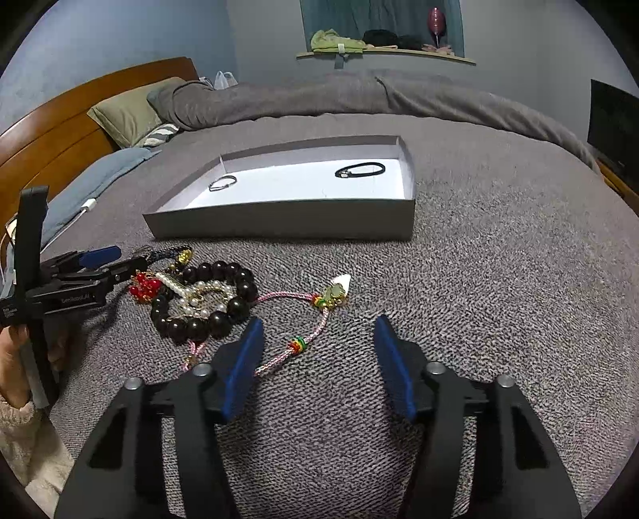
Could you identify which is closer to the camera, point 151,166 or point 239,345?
point 239,345

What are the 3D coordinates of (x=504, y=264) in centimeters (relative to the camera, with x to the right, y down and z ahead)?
(13.9, 0.2, 14.3)

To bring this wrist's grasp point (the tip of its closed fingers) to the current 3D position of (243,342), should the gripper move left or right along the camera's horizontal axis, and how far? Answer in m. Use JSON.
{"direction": "left", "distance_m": 0.031}

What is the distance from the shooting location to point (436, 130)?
447 millimetres

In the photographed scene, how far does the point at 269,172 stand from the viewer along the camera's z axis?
0.342 meters

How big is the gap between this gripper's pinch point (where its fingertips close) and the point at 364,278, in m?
0.049

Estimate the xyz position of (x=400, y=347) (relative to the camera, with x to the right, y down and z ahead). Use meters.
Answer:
(0.033, 0.033, 0.088)

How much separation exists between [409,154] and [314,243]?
0.147m

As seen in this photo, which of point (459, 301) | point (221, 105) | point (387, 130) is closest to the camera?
point (459, 301)

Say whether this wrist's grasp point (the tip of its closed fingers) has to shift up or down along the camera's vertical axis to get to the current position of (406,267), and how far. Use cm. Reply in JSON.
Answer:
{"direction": "up", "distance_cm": 3.3}

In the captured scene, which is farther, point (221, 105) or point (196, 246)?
point (221, 105)

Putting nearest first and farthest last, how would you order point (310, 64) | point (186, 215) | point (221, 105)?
point (186, 215), point (221, 105), point (310, 64)

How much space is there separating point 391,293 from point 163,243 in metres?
0.248

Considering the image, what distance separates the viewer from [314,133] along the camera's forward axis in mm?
498

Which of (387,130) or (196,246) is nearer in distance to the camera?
(196,246)

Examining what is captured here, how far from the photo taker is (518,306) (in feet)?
0.376

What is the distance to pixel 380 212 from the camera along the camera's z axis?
0.168m

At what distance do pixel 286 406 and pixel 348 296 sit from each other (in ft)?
0.242

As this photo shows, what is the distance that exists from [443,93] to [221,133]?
0.710 metres

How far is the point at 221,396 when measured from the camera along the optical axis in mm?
66

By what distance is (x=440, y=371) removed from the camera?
71 millimetres

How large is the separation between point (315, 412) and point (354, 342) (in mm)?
41

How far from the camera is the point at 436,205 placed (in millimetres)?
215

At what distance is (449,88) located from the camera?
20.82 inches

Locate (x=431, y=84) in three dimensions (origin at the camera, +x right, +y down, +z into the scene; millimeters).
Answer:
(361, -558, 555)

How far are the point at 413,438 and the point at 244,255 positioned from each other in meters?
0.176

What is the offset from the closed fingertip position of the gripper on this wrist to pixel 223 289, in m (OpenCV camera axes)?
(-0.066, -0.018, 0.035)
